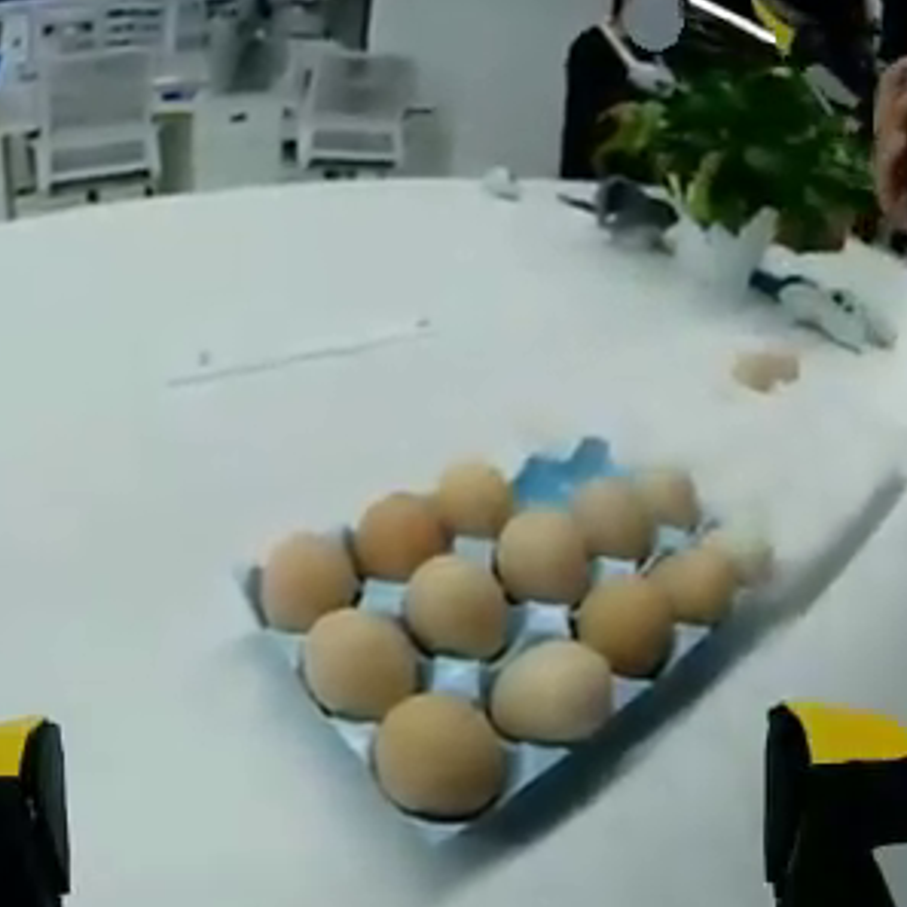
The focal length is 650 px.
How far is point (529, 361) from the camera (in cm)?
53.8
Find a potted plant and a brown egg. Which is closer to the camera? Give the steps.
Potted plant: pixel (761, 166), depth ≈ 66.0 cm
Brown egg: pixel (361, 661), depth ≈ 21.8 cm
Depths: 21.8 < 66.0
Answer: brown egg
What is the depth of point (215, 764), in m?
0.22
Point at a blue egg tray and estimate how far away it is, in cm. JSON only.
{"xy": [551, 477], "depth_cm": 36.4}
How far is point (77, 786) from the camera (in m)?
0.20
